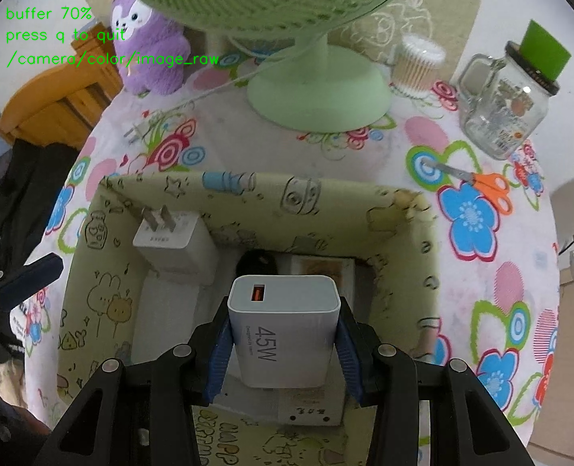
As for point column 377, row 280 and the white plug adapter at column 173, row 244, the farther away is point column 377, row 280.
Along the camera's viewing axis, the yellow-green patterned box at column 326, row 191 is 4.2 inches out.
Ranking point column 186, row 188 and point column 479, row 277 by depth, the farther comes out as point column 479, row 277.
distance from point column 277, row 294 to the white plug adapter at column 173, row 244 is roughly 2.5 inches
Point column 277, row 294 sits 4.0 inches from the camera.
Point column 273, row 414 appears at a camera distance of 5.7 inches.
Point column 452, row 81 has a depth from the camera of 10.3 inches.
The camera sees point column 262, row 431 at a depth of 4.8 inches.
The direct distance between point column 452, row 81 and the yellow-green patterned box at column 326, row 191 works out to 14.1 inches.
